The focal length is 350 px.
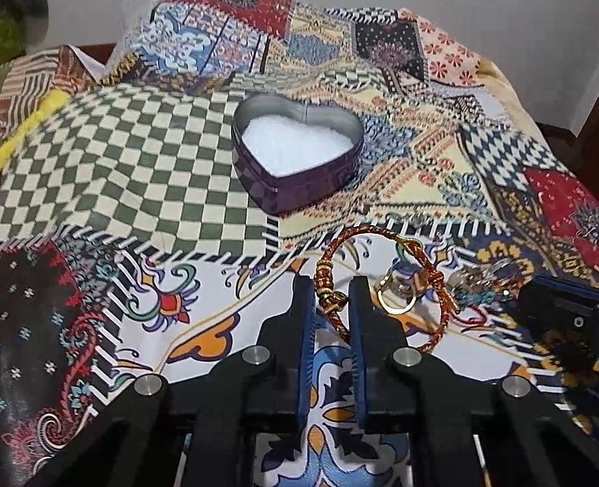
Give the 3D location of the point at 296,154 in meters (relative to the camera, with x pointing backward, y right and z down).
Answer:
(-0.246, -0.003, -0.063)

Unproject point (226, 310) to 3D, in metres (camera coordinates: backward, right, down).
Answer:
(-0.173, -0.036, 0.034)

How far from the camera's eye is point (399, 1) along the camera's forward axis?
1.170 metres

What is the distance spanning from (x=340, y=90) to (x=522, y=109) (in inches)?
17.35

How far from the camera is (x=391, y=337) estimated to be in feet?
0.298

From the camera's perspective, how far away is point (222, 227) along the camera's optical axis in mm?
225

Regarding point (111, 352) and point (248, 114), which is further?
point (248, 114)

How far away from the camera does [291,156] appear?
0.245m

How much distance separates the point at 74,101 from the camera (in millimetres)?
267

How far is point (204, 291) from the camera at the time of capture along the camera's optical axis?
0.180 meters

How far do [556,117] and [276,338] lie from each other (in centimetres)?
234.8

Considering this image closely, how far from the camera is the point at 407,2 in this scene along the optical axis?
117.4 cm

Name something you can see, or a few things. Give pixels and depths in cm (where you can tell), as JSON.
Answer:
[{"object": "braided orange-red bracelet", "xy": [379, 236]}, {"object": "purple heart-shaped tin", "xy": [296, 159], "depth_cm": 24.4}, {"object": "gold ring", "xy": [396, 297]}]

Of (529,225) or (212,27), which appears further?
(212,27)

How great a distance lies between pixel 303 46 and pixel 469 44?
48.06 inches

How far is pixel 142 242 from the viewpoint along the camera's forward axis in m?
0.198

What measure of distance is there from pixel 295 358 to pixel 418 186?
17.5 cm
